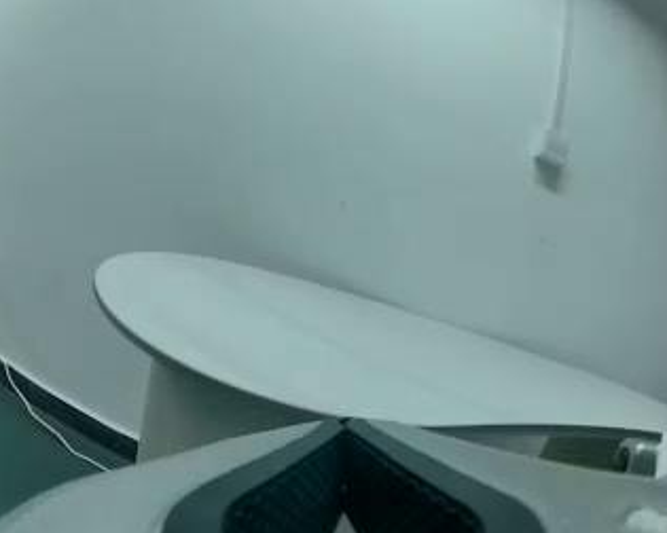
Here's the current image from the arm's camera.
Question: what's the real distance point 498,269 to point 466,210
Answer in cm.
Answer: 18.7

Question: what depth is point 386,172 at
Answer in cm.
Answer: 80.6

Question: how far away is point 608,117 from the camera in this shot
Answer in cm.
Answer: 79.2

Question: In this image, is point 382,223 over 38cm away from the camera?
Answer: yes

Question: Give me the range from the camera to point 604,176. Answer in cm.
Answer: 79.9

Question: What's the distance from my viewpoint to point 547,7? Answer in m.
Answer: 0.777

